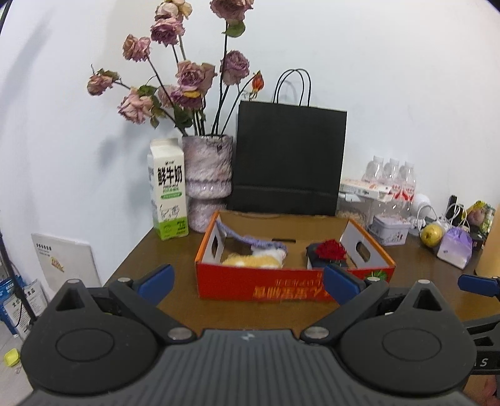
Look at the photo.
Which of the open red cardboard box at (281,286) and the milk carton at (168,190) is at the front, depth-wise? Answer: the open red cardboard box
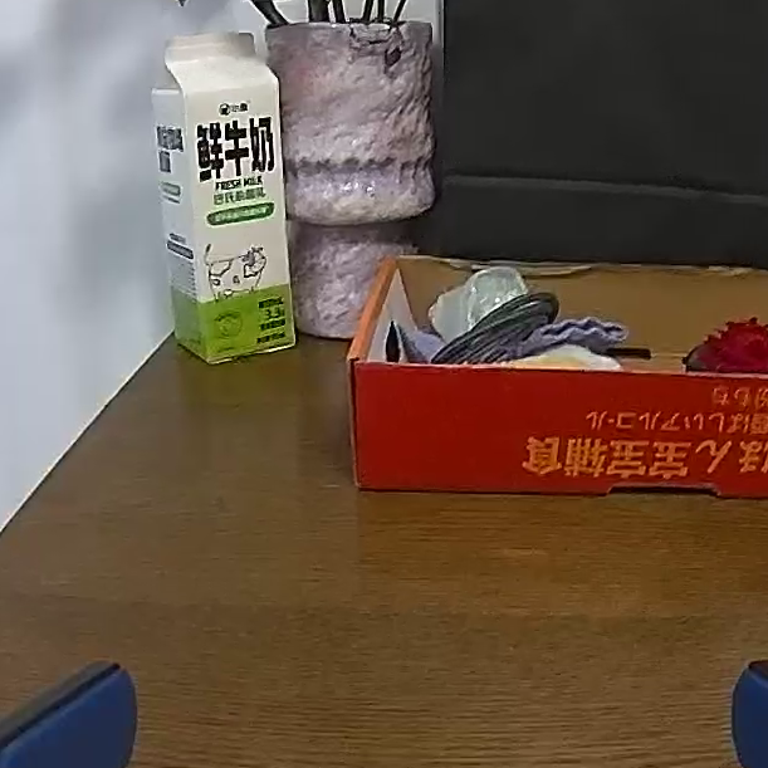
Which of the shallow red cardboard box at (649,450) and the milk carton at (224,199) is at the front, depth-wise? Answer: the shallow red cardboard box
